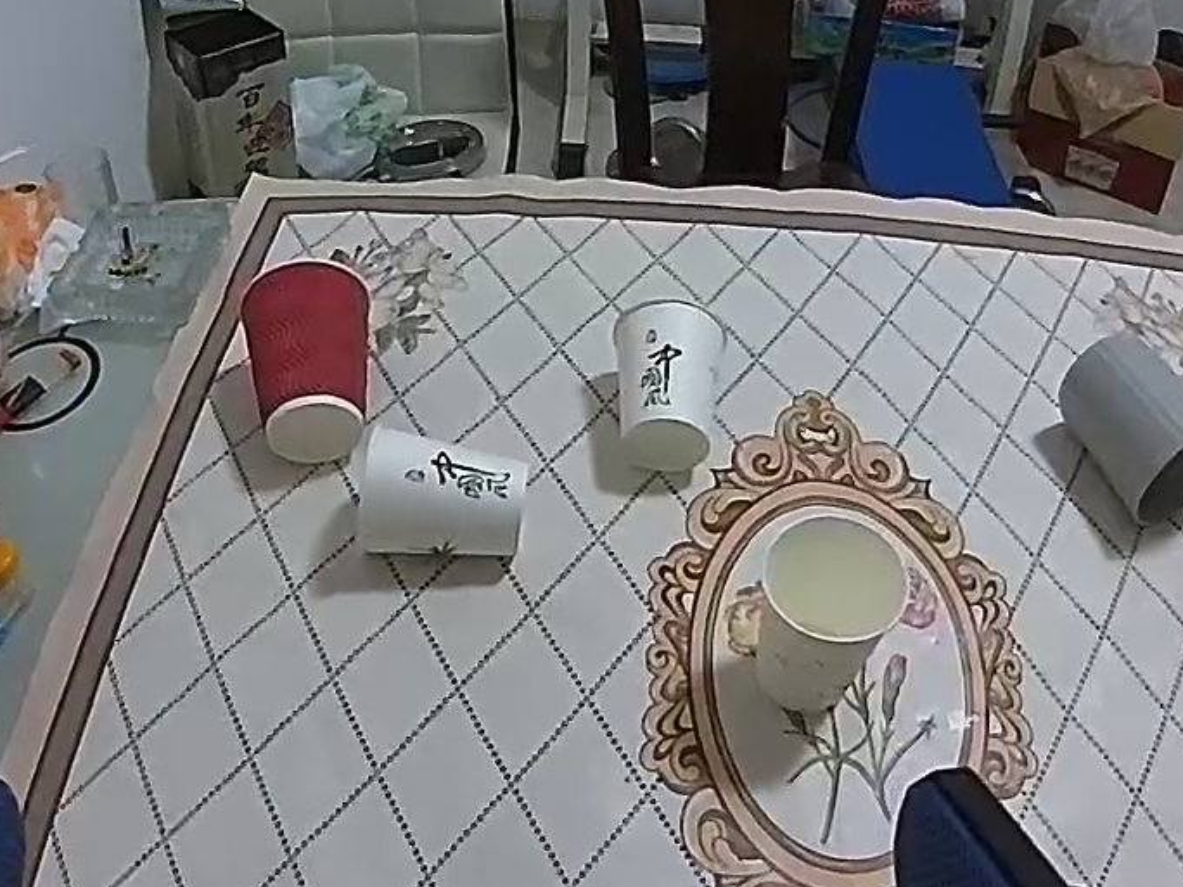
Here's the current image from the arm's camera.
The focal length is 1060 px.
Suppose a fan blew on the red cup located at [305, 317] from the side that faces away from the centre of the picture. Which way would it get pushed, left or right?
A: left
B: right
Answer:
B
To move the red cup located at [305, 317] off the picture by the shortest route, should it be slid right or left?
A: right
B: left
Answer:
B
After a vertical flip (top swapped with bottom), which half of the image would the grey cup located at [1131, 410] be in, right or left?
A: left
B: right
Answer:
B
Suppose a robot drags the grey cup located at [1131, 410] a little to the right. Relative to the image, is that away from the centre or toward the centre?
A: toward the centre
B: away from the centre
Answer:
B
